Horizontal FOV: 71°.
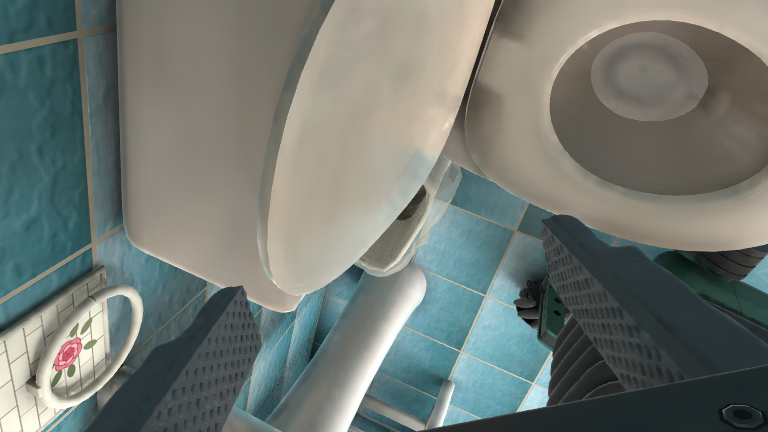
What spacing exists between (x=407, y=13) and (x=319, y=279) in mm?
224

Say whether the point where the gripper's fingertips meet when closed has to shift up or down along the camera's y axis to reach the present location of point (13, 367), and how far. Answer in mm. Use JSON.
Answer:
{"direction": "down", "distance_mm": 106}

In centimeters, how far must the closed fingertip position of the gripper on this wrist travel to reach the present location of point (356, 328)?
98.3

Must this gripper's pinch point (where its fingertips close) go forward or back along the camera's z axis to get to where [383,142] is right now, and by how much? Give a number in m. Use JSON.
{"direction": "forward", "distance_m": 0.281}

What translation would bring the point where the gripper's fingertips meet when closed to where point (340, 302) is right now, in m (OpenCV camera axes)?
(-0.125, 0.216, 1.310)

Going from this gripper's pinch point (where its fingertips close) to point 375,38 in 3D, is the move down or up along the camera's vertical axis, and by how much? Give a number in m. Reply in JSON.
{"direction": "up", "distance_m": 0.139}

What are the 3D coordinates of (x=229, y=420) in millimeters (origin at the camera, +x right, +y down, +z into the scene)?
(-177, 234, 618)

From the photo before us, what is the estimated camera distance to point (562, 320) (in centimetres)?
107.1

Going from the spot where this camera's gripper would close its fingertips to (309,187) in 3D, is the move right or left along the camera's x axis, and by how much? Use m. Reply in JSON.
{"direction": "left", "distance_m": 0.053}

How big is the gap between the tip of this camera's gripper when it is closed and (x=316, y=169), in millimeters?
183

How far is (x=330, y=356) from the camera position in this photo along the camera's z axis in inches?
41.93

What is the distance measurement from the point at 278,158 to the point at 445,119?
1.303ft

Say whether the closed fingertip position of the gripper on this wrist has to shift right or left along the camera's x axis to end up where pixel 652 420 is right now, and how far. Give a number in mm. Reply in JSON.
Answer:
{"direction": "right", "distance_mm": 28}

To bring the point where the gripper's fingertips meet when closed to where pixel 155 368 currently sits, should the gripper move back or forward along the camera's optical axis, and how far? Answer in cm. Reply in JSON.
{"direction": "back", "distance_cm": 4.9}

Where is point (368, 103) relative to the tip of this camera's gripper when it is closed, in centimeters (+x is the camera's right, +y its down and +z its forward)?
(-1.5, -10.5, 20.6)

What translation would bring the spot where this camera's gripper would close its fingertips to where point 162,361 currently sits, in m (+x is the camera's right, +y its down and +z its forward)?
(-0.061, 0.014, -0.046)

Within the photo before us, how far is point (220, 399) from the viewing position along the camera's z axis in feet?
0.490

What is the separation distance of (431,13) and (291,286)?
0.246m

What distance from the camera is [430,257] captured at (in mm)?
1327

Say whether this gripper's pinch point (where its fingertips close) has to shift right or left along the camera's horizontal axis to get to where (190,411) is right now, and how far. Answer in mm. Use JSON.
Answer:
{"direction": "left", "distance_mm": 51}
